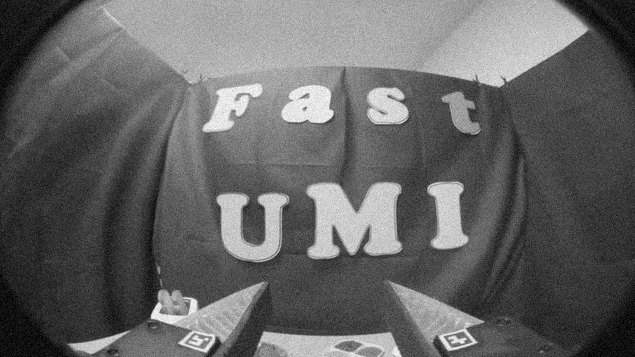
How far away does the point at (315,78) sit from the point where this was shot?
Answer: 100.9 centimetres
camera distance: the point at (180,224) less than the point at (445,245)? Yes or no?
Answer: no
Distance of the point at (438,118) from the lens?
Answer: 86.0 centimetres
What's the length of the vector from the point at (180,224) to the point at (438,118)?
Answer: 122.3 centimetres
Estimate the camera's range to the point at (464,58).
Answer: 118.8 centimetres
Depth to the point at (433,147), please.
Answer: 82.1 centimetres
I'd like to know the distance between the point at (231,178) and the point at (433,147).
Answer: 82.4 centimetres
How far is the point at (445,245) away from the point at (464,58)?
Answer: 155.8 centimetres
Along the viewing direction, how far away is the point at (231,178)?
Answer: 86.2 centimetres
